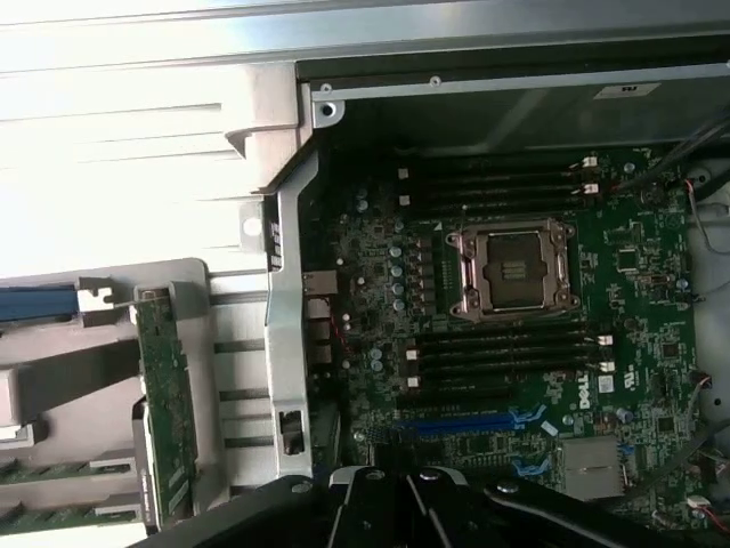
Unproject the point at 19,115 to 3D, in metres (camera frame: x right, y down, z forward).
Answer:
(-0.287, -0.137, 0.371)

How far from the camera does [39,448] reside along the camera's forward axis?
0.360 metres

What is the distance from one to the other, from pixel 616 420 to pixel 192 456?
33.3 cm

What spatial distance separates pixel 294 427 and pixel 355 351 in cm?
15.0

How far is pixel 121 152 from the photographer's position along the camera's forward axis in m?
0.371

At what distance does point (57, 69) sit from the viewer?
0.371 metres

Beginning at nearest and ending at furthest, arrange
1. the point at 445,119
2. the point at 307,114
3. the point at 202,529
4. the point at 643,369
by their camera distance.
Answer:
the point at 202,529 → the point at 307,114 → the point at 445,119 → the point at 643,369

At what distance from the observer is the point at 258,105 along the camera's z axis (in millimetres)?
203

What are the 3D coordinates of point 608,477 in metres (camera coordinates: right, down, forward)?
(0.190, 0.153, 0.344)

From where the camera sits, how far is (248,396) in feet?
1.213

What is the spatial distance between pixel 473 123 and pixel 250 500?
10.17 inches

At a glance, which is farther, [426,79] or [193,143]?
[193,143]

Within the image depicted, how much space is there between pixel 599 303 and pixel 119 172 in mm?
405

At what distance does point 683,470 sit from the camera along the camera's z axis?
35.3cm

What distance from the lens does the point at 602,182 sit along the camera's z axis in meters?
0.349

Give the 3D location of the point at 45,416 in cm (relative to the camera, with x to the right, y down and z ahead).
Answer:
(-25.8, 11.0, 36.0)

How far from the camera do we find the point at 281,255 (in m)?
0.220

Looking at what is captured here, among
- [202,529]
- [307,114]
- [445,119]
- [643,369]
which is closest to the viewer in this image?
[202,529]

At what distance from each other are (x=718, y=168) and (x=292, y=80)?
0.369m

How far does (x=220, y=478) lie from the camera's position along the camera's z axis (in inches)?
14.38

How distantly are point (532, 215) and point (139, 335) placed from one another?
0.297 meters

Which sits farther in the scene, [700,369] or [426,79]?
[700,369]
